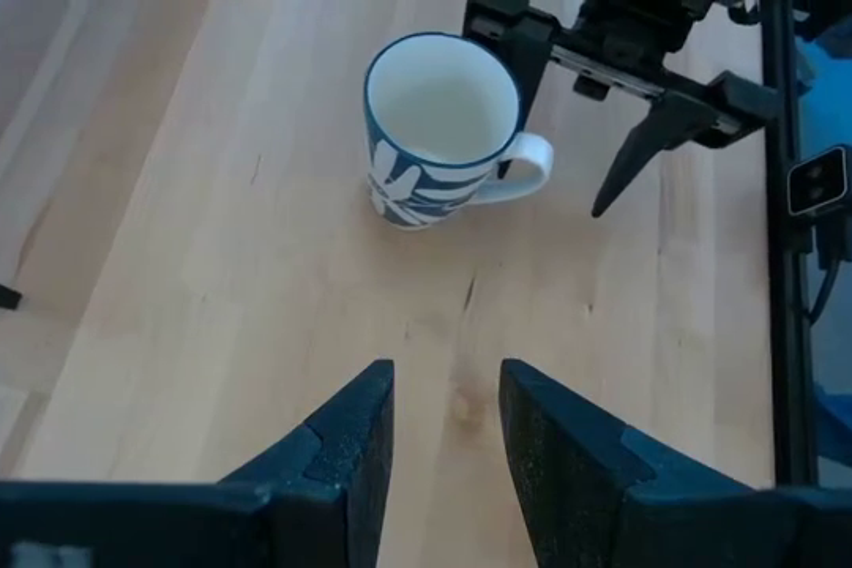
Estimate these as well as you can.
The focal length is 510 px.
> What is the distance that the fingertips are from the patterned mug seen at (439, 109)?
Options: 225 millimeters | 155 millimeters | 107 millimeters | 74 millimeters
225 millimeters
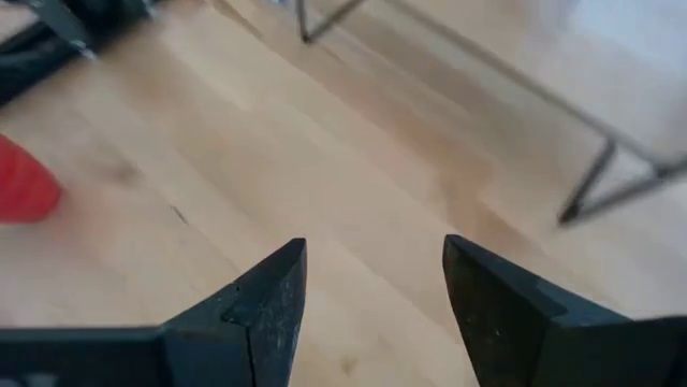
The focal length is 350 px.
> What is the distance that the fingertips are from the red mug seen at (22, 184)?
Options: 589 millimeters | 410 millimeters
410 millimeters
